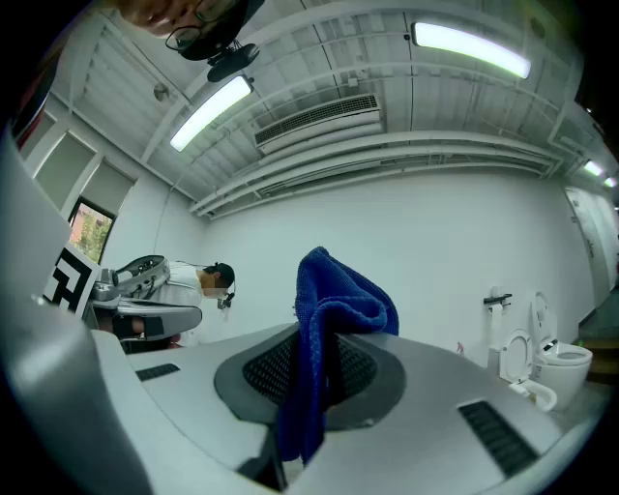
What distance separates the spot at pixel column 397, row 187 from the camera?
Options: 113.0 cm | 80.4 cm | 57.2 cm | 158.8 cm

158.8 cm

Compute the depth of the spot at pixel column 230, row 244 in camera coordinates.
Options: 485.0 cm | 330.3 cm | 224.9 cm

224.9 cm

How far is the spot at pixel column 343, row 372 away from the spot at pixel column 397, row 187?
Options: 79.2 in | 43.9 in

79.2 in

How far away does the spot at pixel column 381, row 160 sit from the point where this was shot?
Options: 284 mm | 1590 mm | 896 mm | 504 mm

1590 mm

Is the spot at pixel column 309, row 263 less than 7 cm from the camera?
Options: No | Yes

No

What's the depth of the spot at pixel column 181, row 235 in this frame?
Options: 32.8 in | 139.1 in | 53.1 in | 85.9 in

85.9 in

